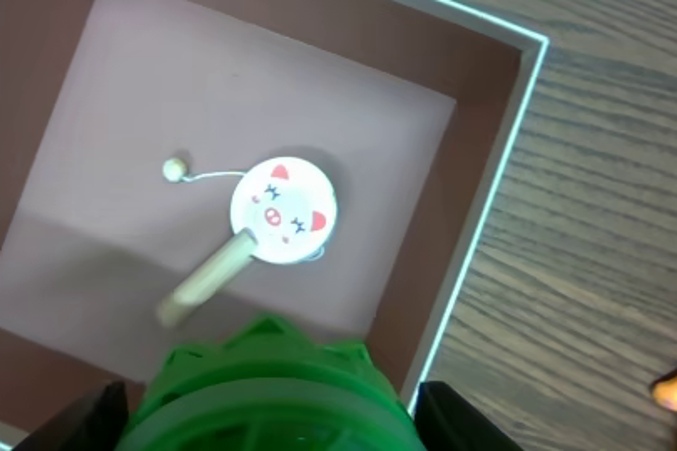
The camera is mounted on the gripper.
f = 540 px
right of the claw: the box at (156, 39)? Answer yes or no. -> no
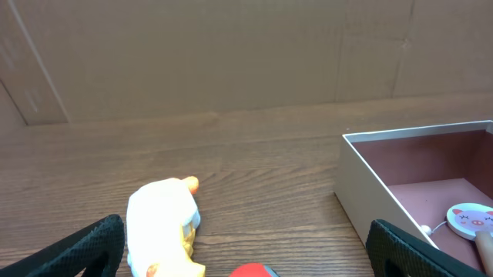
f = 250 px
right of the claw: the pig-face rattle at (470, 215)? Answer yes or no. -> yes
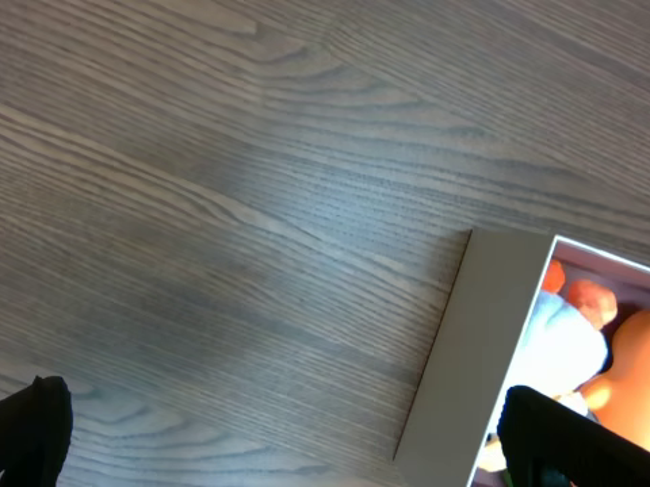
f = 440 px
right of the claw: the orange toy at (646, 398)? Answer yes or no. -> yes
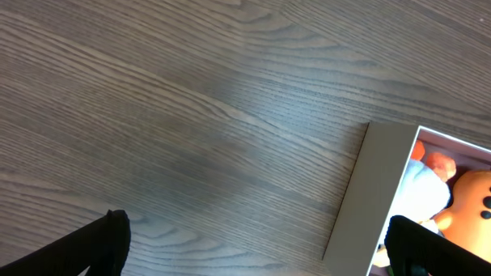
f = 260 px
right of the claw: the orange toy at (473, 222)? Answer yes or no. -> yes
